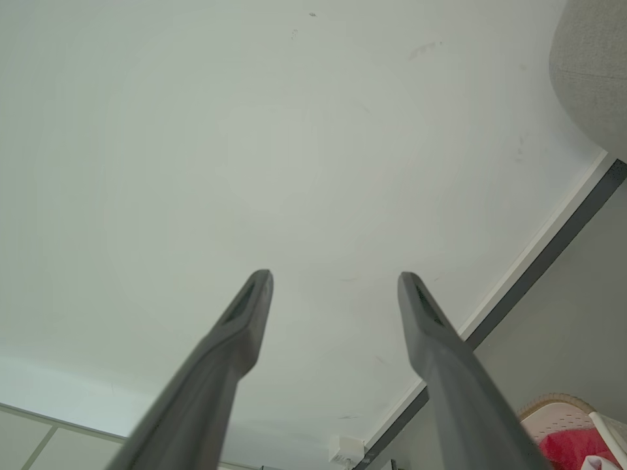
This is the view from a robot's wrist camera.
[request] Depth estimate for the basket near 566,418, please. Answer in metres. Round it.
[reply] 0.38
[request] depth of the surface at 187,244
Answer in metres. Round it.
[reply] 0.67
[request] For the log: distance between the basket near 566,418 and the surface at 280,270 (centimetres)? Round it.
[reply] 54
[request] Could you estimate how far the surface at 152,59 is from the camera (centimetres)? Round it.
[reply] 52
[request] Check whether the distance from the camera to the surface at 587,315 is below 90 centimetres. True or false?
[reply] true
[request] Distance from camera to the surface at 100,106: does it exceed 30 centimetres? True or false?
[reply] true
